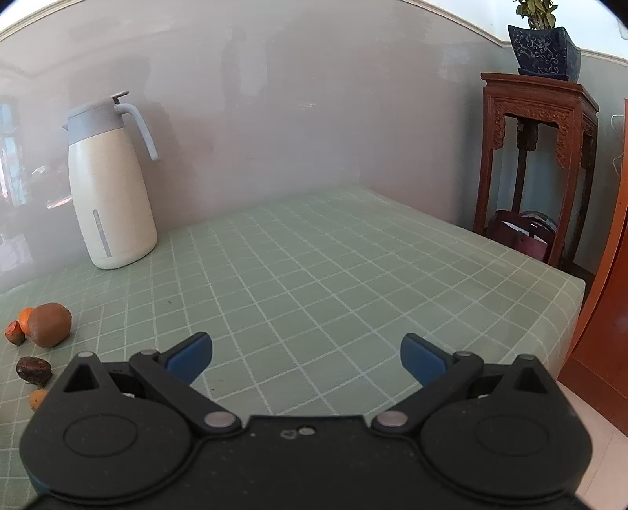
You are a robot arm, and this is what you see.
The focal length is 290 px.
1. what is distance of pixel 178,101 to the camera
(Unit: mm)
438 mm
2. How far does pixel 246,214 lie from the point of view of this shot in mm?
541 mm
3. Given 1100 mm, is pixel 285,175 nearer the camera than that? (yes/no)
yes
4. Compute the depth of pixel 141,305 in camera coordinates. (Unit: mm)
306 mm
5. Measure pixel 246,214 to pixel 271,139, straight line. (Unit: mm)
164 mm
